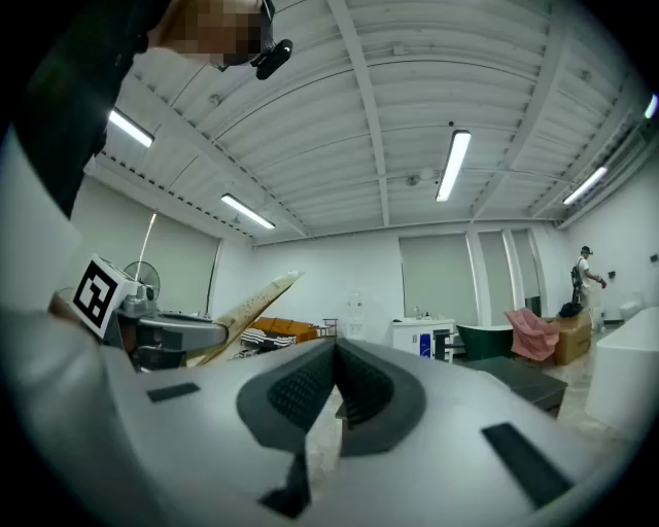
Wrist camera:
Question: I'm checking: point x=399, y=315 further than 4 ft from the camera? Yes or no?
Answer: yes

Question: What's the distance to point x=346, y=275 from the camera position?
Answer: 11.2 ft

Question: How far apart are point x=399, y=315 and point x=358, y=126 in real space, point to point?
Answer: 10.2 ft

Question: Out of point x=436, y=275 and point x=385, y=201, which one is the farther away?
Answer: point x=436, y=275

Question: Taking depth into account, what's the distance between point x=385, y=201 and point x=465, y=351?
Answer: 10.1 ft

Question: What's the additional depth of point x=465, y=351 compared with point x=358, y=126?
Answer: 2.2 ft

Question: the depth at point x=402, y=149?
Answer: 5.4 ft

